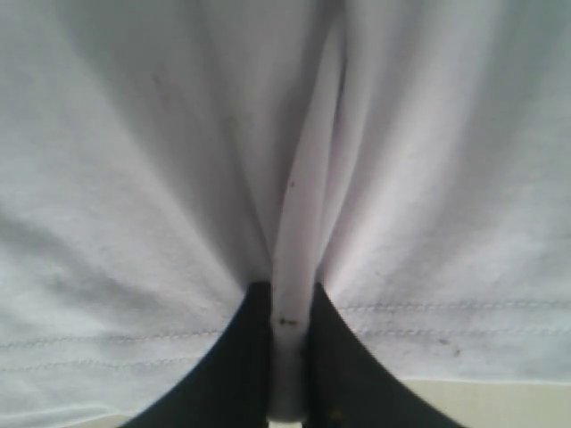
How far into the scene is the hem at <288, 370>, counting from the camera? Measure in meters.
About 0.095 meters
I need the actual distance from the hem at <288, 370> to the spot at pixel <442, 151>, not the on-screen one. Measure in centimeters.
About 7.0 centimeters
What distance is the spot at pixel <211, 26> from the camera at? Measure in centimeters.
About 10.8 centimeters
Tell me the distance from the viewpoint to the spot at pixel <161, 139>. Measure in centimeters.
About 11.9 centimeters
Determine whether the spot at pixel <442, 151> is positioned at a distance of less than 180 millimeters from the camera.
Yep
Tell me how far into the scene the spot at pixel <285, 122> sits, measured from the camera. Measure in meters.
About 0.116 meters
